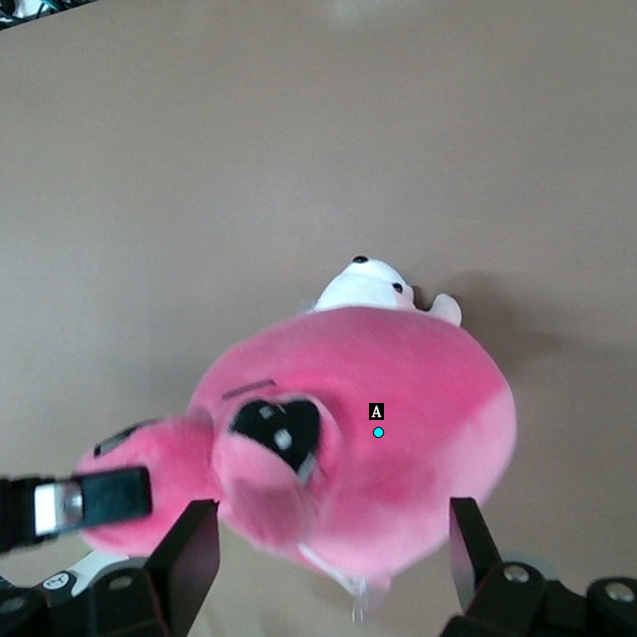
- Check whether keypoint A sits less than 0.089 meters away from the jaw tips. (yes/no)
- yes
